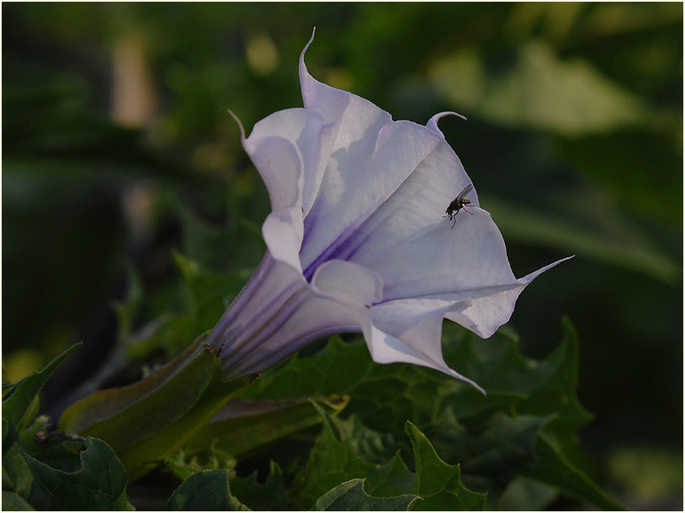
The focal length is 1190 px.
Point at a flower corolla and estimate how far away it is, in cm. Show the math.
Pixel: (363, 238)
Endpoints: (269, 115), (478, 388)
Size in pixels = √((478 − 269)² + (388 − 115)²) = 344 px
True size ≈ 5.5 cm
Distance from the camera = focal length × true size ÷ size in pixels = 1190 × 5.5 ÷ 344 = 19.0 cm
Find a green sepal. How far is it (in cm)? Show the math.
Pixel: (156, 408)
Endpoints: (66, 431), (253, 378)
Size in pixels = √((253 − 66)² + (431 − 378)²) = 194 px
True size ≈ 3.2 cm
Distance from the camera = focal length × true size ÷ size in pixels = 1190 × 3.2 ÷ 194 = 19.6 cm
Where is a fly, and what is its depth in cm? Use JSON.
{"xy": [458, 205], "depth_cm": 19.8}
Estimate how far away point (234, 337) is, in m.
0.189
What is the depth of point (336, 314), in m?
0.184
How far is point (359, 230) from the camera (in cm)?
19.9
